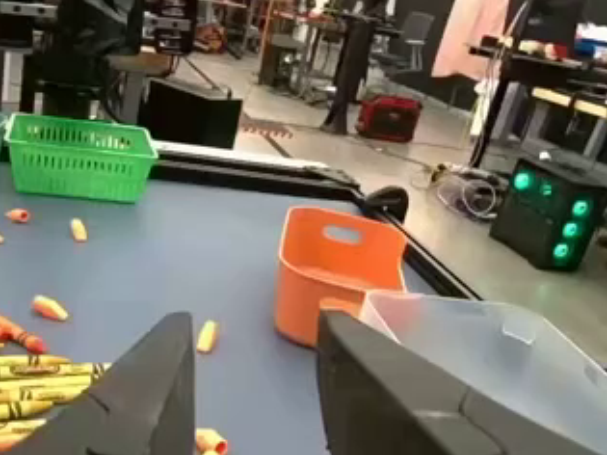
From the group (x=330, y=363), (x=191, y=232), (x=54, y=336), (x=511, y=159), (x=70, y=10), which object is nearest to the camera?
(x=330, y=363)

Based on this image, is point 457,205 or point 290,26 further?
point 290,26

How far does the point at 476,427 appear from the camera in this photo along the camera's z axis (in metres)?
0.069

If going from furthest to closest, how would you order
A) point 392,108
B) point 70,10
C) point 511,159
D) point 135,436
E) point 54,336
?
point 392,108 > point 511,159 > point 70,10 > point 54,336 > point 135,436

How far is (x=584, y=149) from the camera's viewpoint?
3798 mm

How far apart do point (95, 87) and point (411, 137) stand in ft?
14.446

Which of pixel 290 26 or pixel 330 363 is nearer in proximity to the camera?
pixel 330 363

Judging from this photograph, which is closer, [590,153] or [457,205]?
[590,153]

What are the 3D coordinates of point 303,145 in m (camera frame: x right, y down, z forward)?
(-0.017, -0.536, 4.216)

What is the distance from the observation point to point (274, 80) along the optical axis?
197.28 inches

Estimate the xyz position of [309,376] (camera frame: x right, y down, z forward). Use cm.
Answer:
(0.3, 9.9, 42.2)

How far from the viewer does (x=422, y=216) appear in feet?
12.837

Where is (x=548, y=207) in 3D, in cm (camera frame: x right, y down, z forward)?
(125.8, -10.2, 356.7)

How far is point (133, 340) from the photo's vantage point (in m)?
0.406

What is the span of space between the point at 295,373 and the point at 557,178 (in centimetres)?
339.5

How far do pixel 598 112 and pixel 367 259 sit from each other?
3.345 metres

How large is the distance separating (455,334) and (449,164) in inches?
169.22

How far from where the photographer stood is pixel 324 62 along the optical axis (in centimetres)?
501.1

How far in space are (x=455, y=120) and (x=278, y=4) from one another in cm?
166.0

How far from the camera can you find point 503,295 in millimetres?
3027

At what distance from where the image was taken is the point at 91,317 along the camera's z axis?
420mm

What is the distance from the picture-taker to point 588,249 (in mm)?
3931

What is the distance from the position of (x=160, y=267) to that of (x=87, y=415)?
465mm
